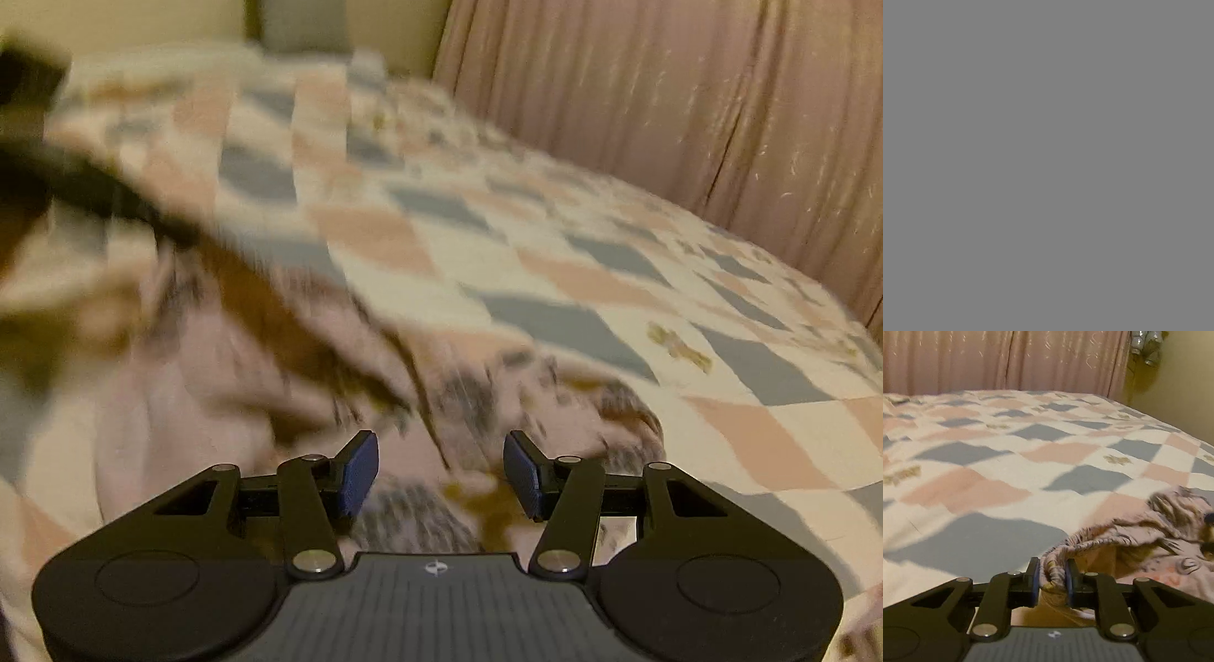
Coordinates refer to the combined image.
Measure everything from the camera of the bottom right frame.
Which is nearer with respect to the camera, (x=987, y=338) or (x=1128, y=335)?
(x=987, y=338)

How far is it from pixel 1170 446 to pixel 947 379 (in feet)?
5.18

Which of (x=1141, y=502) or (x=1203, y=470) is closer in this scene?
(x=1141, y=502)

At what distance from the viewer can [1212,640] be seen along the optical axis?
43mm

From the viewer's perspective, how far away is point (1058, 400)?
116.1 centimetres

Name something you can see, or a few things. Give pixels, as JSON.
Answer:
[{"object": "crumpled pink patterned garment", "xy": [1168, 538]}]

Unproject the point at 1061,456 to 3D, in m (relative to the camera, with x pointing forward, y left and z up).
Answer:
(0.544, -0.030, 0.094)

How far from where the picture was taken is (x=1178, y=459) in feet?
2.13

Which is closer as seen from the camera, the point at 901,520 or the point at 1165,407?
the point at 901,520

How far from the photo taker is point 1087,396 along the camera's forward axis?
4.531 feet

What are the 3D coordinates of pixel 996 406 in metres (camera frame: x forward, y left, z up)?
(0.921, 0.221, 0.382)

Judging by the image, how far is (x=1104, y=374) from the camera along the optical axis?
6.350ft

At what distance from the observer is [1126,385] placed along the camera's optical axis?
205.8 cm

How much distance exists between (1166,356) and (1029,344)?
1334mm

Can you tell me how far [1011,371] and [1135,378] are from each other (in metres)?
1.26

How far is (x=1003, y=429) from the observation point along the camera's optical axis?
657 millimetres

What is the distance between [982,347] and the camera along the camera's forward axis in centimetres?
145.3

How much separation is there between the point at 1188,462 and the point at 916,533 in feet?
2.44
